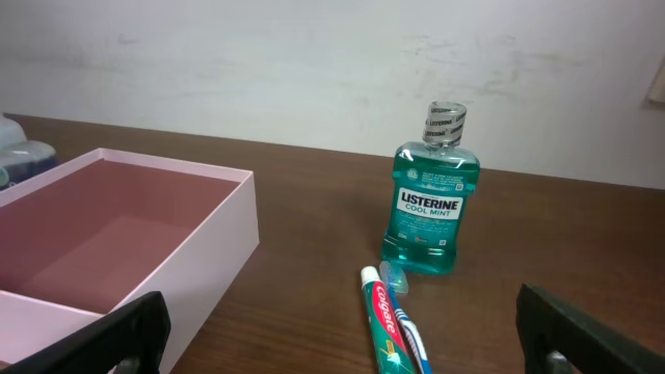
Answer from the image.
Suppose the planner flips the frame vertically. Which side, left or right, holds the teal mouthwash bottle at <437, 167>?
Right
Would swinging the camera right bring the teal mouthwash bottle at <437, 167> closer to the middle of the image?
Yes
